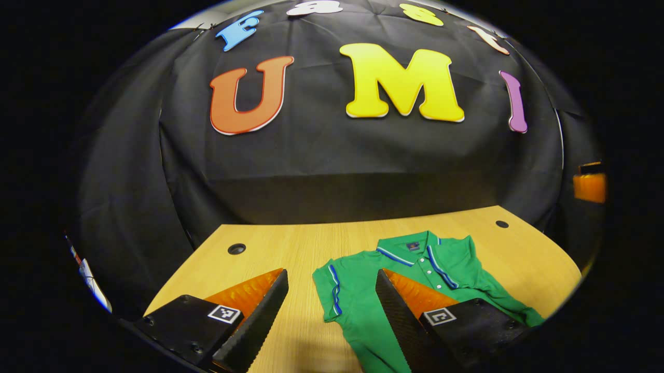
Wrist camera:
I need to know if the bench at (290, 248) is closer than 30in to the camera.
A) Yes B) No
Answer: A) Yes
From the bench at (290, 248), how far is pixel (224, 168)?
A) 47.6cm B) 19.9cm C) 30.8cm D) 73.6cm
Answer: C) 30.8cm
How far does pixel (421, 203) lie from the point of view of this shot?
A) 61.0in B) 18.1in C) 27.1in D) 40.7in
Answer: B) 18.1in
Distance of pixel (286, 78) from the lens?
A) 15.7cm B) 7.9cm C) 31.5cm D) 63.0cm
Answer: C) 31.5cm
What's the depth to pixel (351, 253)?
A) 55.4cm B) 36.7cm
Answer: B) 36.7cm
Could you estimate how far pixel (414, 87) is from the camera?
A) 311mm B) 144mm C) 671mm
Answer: A) 311mm
